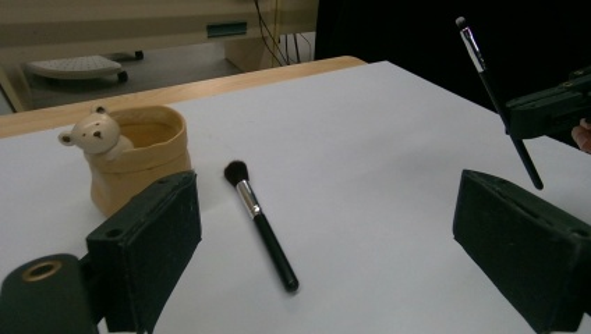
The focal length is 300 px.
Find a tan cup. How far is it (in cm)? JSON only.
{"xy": [152, 125], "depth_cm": 27.5}
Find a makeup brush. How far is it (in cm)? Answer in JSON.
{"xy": [237, 170], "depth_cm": 30.6}
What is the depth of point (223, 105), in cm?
43.5
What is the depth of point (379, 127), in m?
0.432
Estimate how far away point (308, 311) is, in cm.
21.8
